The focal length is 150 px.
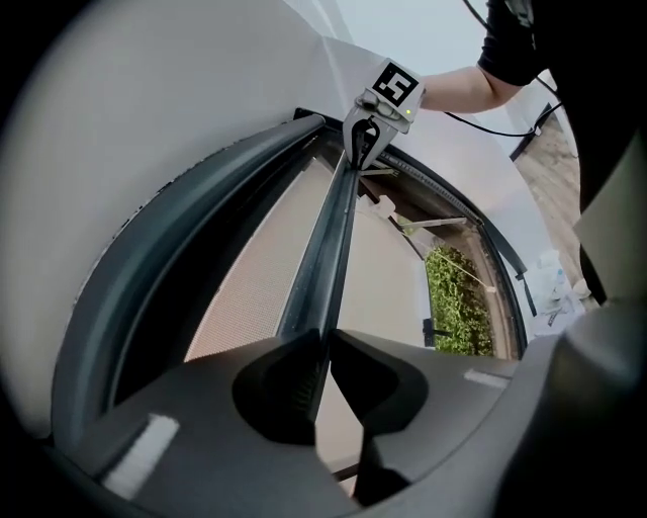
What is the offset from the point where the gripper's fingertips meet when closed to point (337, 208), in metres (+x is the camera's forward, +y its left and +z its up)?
(0.052, -0.006, 0.105)

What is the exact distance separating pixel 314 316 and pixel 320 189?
0.407m

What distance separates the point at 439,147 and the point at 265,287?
69.6 cm

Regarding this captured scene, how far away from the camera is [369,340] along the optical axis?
7.9 centimetres

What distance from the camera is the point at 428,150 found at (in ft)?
1.393

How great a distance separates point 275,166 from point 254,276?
17.4 cm

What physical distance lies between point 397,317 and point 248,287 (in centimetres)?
45.7

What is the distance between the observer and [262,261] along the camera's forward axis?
24.8cm

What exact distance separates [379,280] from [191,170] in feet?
1.599

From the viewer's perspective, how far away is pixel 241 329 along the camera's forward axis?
0.188 meters

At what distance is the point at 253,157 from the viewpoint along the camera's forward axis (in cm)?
16.0

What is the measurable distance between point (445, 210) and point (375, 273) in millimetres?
456

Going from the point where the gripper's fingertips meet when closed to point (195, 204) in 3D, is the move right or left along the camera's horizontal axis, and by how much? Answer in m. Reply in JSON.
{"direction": "left", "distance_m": 0.116}

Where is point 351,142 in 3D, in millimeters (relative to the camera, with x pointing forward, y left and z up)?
(246, -51, 214)

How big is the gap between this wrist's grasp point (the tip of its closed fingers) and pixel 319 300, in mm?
23

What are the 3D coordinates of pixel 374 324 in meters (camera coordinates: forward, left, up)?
(0.369, -0.132, -0.179)

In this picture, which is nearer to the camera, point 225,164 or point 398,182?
point 225,164

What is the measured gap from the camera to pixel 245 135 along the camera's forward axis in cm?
25.8

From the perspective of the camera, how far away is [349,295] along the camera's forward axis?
13.63 inches

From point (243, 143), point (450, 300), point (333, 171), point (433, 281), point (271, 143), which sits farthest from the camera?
point (433, 281)

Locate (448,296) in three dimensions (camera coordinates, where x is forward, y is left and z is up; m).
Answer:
(3.440, -3.413, -1.130)

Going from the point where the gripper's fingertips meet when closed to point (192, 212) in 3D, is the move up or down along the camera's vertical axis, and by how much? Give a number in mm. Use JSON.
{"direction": "up", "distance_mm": 89}

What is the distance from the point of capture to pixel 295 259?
0.292 meters

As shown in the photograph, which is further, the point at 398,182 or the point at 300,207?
the point at 398,182

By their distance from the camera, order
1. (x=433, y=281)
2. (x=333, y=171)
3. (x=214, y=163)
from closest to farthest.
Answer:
(x=214, y=163) → (x=333, y=171) → (x=433, y=281)

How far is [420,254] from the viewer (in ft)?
2.499
